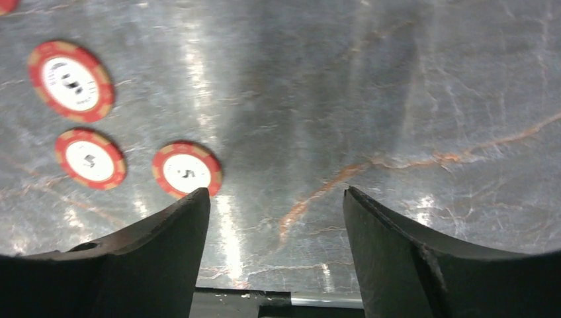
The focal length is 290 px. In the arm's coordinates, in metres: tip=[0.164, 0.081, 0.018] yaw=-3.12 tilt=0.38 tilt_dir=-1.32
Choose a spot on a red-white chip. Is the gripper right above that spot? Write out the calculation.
Red-white chip: at (186, 165)
Where the gripper would land: (278, 178)
Gap right in the picture ~ -0.052 m
Gap up in the picture ~ 0.006 m
Picture right, in the arm's axes = (cos(yaw), sin(yaw)) = (cos(-3.12), sin(-3.12)) = (-1.000, -0.022)
Picture up, in the arm's axes = (-sin(yaw), cos(yaw)) = (0.022, -1.000)
Move = gap right * picture right + gap up * picture up = -0.052 * (-1.000, -0.022) + 0.006 * (0.022, -1.000) = (0.052, -0.005) m
New position = tip + move = (0.164, 0.081) + (0.052, -0.005) = (0.216, 0.076) m
Distance to move = sqrt(0.052**2 + (-0.005)**2) = 0.052 m
Lined up (within 0.02 m)? 0.052 >= 0.02, so no
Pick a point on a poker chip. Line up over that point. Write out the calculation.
Poker chip: at (71, 82)
Where the gripper would land: (278, 178)
Gap right in the picture ~ -0.101 m
Gap up in the picture ~ 0.053 m
Picture right, in the arm's axes = (cos(yaw), sin(yaw)) = (cos(-3.12), sin(-3.12)) = (-1.000, -0.022)
Picture up, in the arm's axes = (-sin(yaw), cos(yaw)) = (0.022, -1.000)
Move = gap right * picture right + gap up * picture up = -0.101 * (-1.000, -0.022) + 0.053 * (0.022, -1.000) = (0.102, -0.051) m
New position = tip + move = (0.164, 0.081) + (0.102, -0.051) = (0.266, 0.030) m
Distance to move = sqrt(0.102**2 + (-0.051)**2) = 0.114 m
Already lined up (within 0.02 m)? 0.114 >= 0.02, so no
